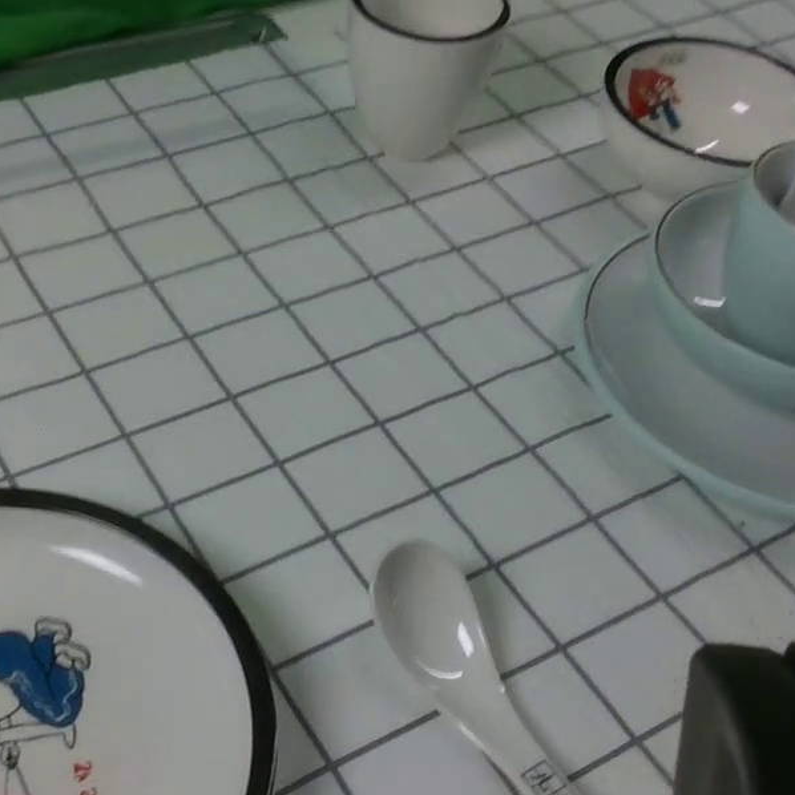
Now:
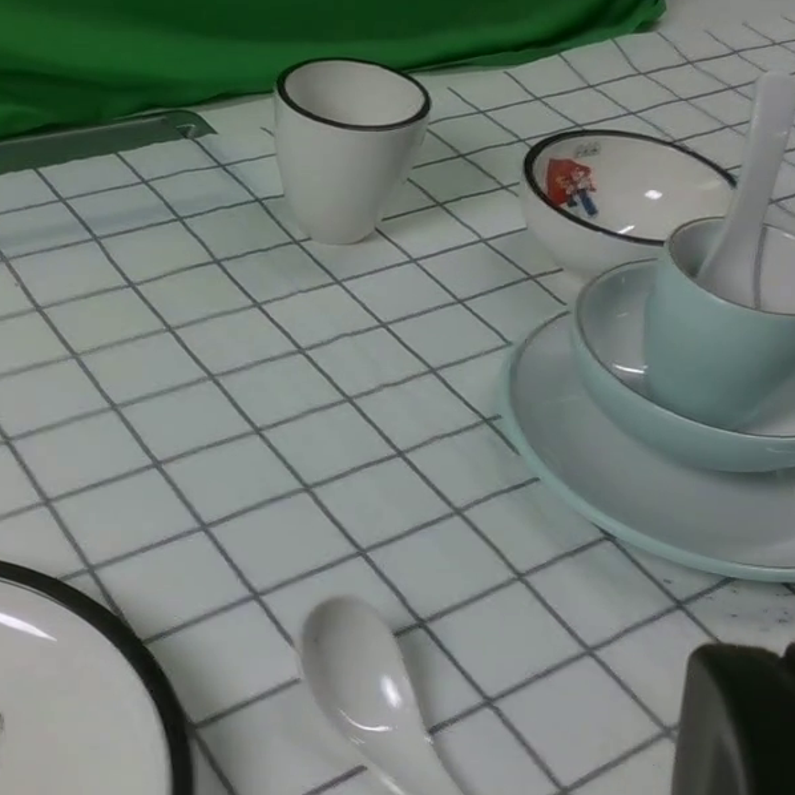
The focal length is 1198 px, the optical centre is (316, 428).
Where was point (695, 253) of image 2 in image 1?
[781, 181]
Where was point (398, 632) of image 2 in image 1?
[470, 575]
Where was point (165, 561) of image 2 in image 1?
[241, 498]
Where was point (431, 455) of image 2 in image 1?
[503, 389]
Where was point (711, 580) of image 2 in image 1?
[786, 523]
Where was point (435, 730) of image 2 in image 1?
[508, 676]
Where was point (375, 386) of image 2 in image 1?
[448, 315]
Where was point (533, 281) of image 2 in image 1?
[611, 200]
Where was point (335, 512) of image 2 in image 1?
[407, 449]
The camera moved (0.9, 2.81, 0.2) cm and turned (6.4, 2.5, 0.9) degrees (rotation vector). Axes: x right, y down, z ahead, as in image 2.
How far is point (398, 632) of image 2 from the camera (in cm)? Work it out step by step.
Match in image 1: (470, 575)
Lens distortion: small
With the camera's turn undone = (470, 575) rotated by (-6.4, -2.5, -0.9) degrees = (423, 710)
Parallax in y = 710 − 632 = 78 px
Pixels from centre = 710 − 428 = 282 px
Depth = (focal length × move down − pixels from centre × move ahead) ÷ parallax = (1198 × 2.81 − 282 × 0.2) ÷ 78 = (3366.38 − 56.4) ÷ 78 = 3309.98 ÷ 78 = 42.4 cm
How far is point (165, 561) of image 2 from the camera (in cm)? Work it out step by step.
Match in image 1: (241, 498)
Lens distortion: small
With the camera's turn undone = (241, 498) rotated by (-6.4, -2.5, -0.9) degrees = (189, 636)
Parallax in y = 636 − 561 = 75 px
Pixels from centre = 636 − 428 = 208 px
Depth = (focal length × move down − pixels from centre × move ahead) ÷ parallax = (1198 × 2.81 − 208 × 0.2) ÷ 75 = (3366.38 − 41.6) ÷ 75 = 3324.78 ÷ 75 = 44.3 cm
